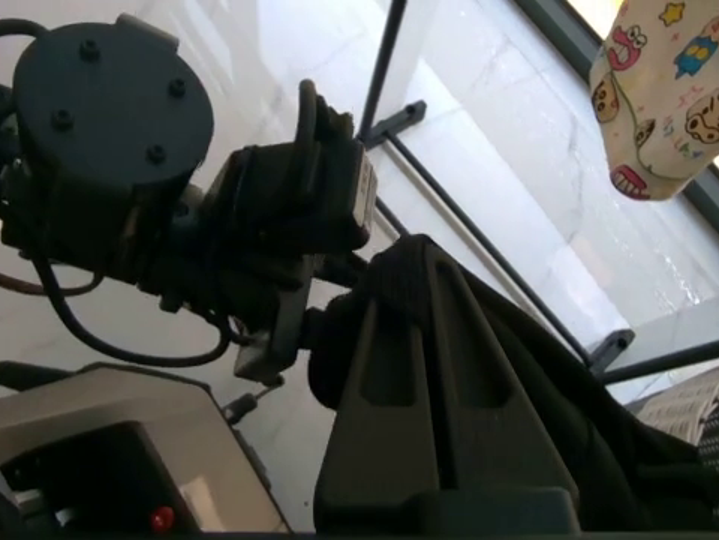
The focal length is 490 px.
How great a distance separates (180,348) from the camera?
0.88m

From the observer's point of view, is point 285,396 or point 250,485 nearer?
point 250,485

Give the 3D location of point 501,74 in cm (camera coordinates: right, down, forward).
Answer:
(34.8, -48.0, 117.1)

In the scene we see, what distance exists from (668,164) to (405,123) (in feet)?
2.25

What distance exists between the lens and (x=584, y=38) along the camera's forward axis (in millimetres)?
1152

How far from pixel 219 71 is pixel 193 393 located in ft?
2.35

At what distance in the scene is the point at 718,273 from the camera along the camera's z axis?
1.08 m

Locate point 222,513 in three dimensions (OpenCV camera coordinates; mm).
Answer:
(-176, 314, 624)

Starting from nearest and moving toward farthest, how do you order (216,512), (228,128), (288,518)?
(216,512)
(288,518)
(228,128)

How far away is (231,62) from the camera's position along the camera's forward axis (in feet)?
3.50

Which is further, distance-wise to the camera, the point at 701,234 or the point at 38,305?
the point at 701,234

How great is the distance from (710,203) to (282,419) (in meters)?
1.07

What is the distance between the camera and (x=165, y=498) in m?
0.63

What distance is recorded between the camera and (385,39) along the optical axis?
82.1cm

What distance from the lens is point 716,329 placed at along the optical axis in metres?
1.04

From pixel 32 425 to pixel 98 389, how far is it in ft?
0.26

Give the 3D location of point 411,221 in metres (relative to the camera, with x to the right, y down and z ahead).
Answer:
(0.111, -0.104, 1.027)

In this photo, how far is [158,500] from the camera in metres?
0.63

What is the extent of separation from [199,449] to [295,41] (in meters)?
0.90

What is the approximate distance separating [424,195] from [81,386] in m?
0.72

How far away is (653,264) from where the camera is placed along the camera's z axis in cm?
106.5

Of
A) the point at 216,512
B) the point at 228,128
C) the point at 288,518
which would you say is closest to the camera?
the point at 216,512

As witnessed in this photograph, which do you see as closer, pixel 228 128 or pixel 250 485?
pixel 250 485
